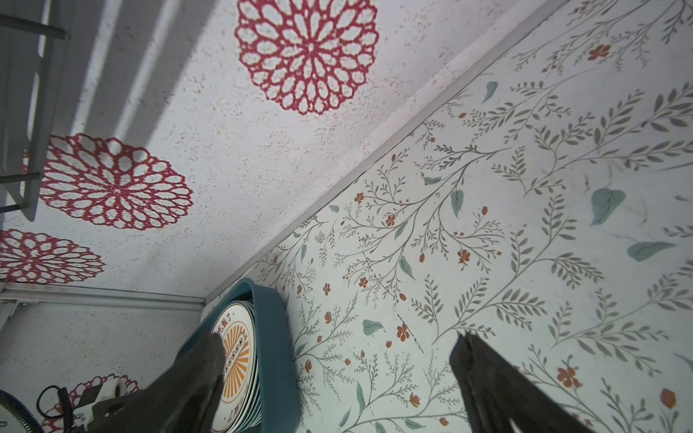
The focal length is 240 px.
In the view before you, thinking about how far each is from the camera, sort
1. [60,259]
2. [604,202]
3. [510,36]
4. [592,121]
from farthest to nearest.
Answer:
[60,259]
[510,36]
[592,121]
[604,202]

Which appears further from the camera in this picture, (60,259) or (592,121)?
(60,259)

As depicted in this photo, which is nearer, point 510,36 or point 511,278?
point 511,278

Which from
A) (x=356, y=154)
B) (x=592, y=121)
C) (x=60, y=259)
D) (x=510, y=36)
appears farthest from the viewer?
(x=60, y=259)

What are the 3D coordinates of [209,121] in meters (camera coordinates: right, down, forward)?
(-0.190, -0.119, 0.342)

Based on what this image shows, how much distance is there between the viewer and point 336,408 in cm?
31.3

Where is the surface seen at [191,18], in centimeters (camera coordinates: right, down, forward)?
(-16.0, -18.9, 25.4)

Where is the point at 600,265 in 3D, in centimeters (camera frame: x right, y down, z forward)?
(20.1, 4.0, 18.9)

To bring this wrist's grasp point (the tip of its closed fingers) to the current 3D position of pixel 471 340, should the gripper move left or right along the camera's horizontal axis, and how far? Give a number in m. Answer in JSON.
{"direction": "right", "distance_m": 0.048}

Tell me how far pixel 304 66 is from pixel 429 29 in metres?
0.17

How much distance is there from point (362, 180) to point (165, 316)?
27.36 inches

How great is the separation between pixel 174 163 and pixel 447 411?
0.47 m

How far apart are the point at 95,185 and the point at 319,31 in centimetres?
40.3

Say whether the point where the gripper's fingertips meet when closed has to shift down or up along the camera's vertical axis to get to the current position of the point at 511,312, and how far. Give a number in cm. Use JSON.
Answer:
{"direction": "down", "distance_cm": 3.5}

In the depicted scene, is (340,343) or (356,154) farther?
(356,154)

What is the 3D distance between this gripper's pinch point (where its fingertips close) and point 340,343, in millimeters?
272

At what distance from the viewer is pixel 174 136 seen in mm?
348

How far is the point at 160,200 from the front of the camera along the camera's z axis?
429 mm

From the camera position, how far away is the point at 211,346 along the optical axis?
0.09 meters

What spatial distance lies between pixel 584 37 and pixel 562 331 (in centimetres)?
26.9

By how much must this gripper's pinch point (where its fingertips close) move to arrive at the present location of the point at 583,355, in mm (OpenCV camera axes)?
(181, 52, 88)

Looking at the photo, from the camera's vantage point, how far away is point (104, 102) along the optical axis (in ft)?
0.97

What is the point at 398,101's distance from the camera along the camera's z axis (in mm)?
380

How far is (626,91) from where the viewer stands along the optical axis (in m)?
0.21

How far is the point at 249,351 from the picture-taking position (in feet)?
1.28

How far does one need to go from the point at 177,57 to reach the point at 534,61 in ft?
1.33

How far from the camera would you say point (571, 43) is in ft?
0.82
